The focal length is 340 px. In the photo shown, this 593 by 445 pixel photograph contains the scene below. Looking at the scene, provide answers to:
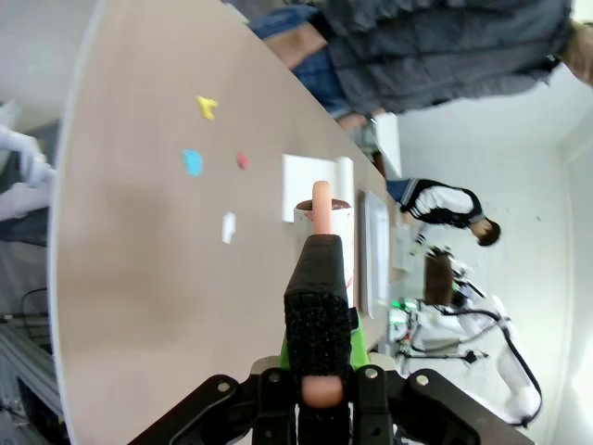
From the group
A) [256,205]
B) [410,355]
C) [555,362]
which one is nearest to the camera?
[256,205]

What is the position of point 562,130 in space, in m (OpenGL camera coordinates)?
(2.846, 1.041, -2.684)

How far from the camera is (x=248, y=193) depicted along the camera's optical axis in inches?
16.64

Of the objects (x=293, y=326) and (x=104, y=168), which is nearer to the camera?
(x=293, y=326)

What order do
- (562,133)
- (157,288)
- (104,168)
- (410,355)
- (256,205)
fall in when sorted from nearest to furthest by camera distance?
(104,168)
(157,288)
(256,205)
(410,355)
(562,133)

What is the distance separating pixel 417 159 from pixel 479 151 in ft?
2.795

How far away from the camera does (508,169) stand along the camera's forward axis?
140.30 inches

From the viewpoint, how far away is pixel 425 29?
1.884 feet

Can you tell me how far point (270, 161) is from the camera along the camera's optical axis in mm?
475

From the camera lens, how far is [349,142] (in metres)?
0.867

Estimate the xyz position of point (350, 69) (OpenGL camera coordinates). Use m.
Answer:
(0.123, 0.362, -0.706)

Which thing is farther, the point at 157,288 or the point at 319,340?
the point at 157,288

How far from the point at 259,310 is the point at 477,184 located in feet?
13.530

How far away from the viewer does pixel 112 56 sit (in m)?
0.230

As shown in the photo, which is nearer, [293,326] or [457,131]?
[293,326]

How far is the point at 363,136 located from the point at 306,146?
1.109 m

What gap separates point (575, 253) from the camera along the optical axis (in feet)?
9.335

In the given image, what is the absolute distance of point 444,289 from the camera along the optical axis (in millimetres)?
1005

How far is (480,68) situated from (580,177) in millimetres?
3281

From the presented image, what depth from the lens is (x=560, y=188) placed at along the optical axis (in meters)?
3.155

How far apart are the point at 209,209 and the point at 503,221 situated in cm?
414.4

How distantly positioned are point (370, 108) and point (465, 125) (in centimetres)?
325.4

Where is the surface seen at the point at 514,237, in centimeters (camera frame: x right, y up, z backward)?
(262.8, -12.2, -347.2)
